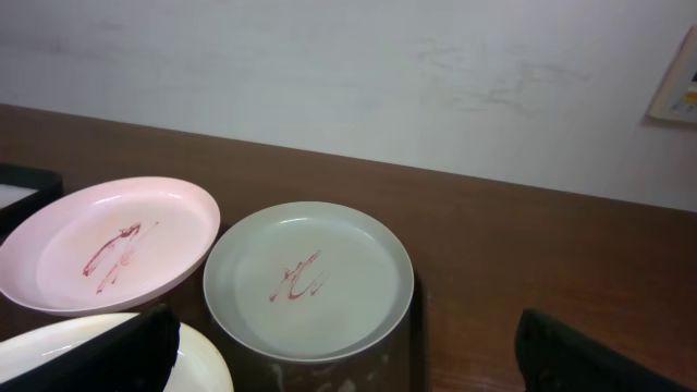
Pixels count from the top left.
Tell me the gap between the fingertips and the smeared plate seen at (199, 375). 20 centimetres
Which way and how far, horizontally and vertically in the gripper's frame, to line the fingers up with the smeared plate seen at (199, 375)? left: 10 centimetres; down: 14 centimetres
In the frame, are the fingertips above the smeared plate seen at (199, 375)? yes
